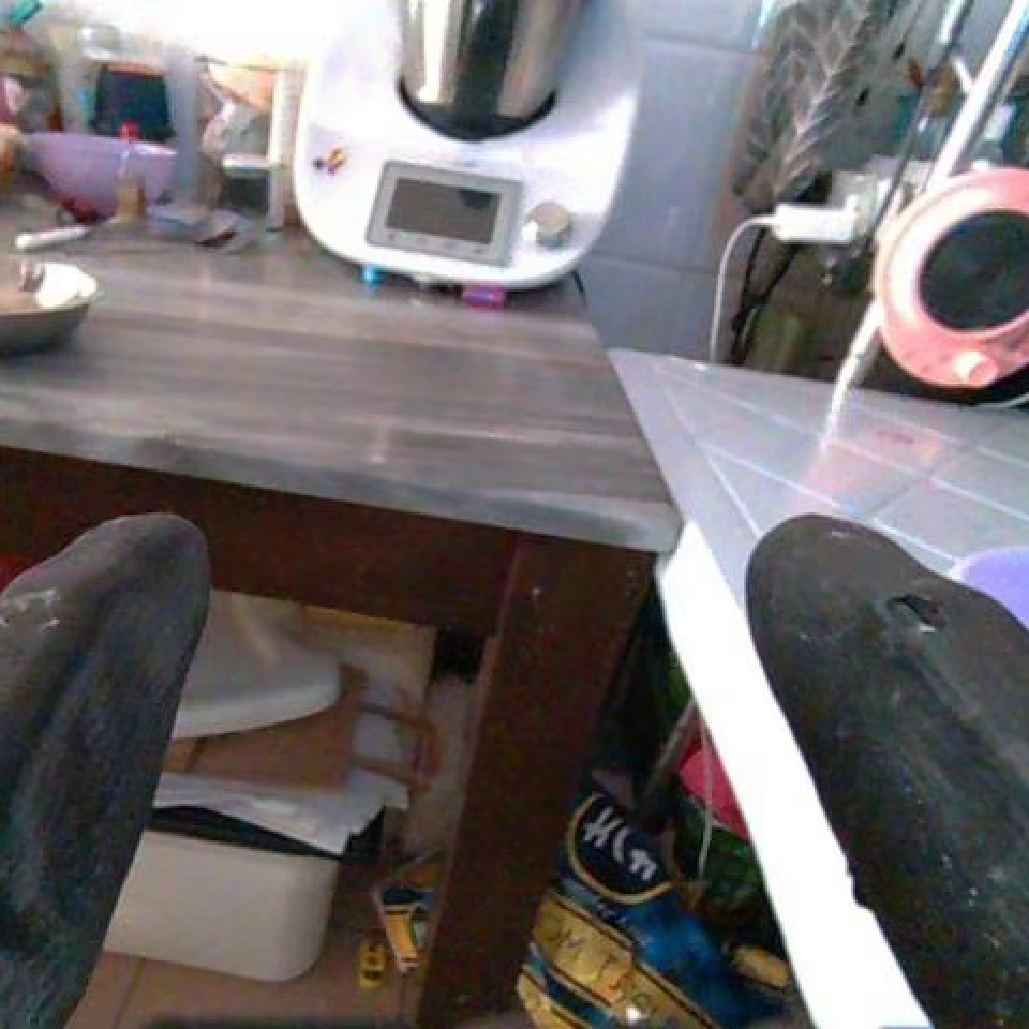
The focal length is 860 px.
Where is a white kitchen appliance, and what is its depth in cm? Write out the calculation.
Position in the image: (416, 202)
Endpoints: (296, 144), (627, 144)
Apparent span = 627 − 296 = 331 px
True span ≈ 29.0 cm
Distance = focal length × true span / apparent span = 860 × 29.0 / 331 = 75.3 cm
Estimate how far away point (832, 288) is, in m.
0.707
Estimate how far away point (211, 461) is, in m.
0.386
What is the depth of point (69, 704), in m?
0.064
